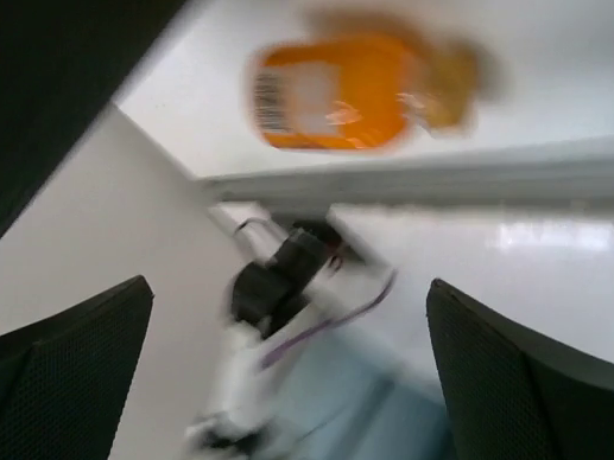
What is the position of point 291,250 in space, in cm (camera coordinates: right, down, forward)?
(-2.0, 2.7, 60.2)

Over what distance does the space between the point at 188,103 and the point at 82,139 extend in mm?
385

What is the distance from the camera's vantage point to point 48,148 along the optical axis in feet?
0.49

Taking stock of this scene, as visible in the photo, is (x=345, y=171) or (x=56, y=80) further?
(x=345, y=171)

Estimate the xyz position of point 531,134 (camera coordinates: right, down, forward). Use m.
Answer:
(0.122, -0.052, 0.250)

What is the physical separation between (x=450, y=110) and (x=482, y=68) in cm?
3.0

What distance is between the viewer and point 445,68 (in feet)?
0.77

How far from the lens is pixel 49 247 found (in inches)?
29.87

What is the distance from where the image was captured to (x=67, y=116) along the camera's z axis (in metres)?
0.15

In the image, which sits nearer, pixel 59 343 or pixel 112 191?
pixel 59 343

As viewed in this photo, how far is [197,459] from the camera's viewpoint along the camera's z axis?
664 mm

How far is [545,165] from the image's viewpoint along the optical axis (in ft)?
0.85

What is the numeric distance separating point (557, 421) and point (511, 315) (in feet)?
1.26

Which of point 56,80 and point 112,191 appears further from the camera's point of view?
point 112,191

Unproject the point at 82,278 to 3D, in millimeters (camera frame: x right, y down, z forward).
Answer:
(-382, 82, 787)

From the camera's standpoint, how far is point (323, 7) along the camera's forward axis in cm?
27.4

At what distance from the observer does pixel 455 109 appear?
23.0cm

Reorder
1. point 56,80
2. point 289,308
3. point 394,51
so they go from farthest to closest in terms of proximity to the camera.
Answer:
point 289,308, point 394,51, point 56,80

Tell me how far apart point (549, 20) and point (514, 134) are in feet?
0.24

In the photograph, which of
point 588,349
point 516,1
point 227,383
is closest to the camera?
point 516,1

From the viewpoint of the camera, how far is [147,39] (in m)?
0.17

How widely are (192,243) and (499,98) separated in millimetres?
729

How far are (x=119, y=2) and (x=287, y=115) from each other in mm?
126
